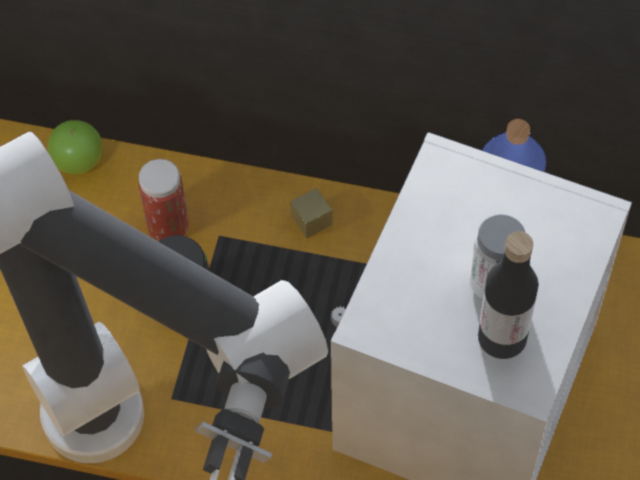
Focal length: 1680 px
The bottle @ (509, 300) or the block @ (311, 213), which one's closer? Reply in plain English.
In this photo, of the block @ (311, 213) and the bottle @ (509, 300), the one closer to the camera is the bottle.
Could you tell me how far apart the point at (191, 286) and the bottle @ (509, 300) really are? Round it. Reply in plain English.
The vector from the point at (191, 286) to the bottle @ (509, 300) has a length of 0.4 metres.
Compare the depth of the point at (114, 130) and the point at (110, 405). Which is farther? Reply in plain English.
Given the point at (114, 130) and the point at (110, 405), the farther one from the lens is the point at (114, 130).
Work out how far the jar @ (163, 199) is from the block @ (311, 213). Round it. Reply in plain English.
The actual distance between the jar @ (163, 199) and the block @ (311, 213) is close to 0.2 metres.
The jar @ (163, 199) is how far from the camera? Round it. Reply in plain English.
Measured from the camera, the jar @ (163, 199) is 2.4 metres away.
Would you say the point at (191, 286) or the point at (558, 144) is farther from the camera? Reply in plain English.
Of the point at (191, 286) and the point at (558, 144), the one farther from the camera is the point at (558, 144).
Looking at this photo, is the point at (65, 470) or the point at (524, 150) farther from where the picture was taken? Reply in plain English.
Checking the point at (65, 470) against the point at (524, 150), the farther from the camera turns out to be the point at (65, 470).
